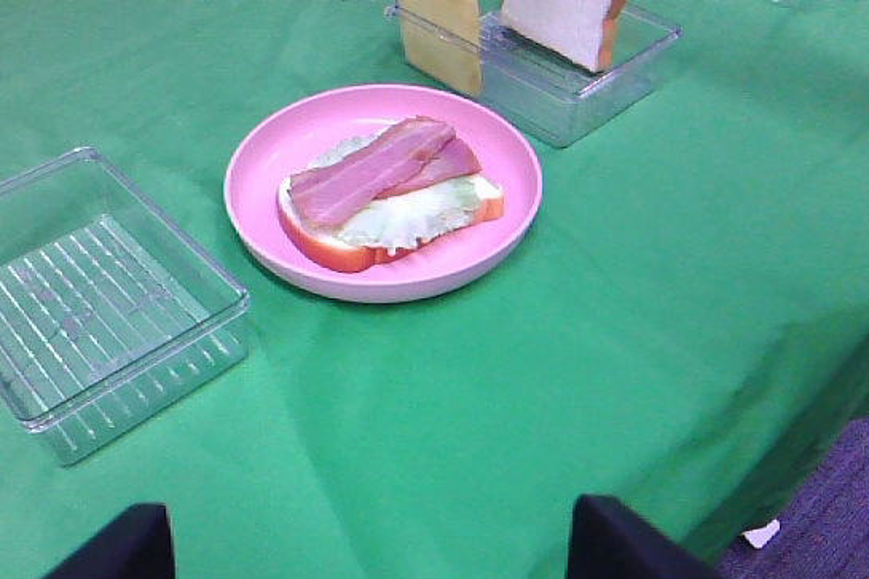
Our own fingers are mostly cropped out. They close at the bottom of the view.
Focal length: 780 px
How far is it, along the gripper's heading, from the fingertips to the green cloth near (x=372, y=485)?
0.253 m
With 1 m more along my pointing direction, would I still be short of the bacon strip near (x=329, y=195)? Return a boolean.
false
Exercise: find the lateral displacement from the fingertips to the bacon strip near (x=329, y=195).
left by 0.019 m
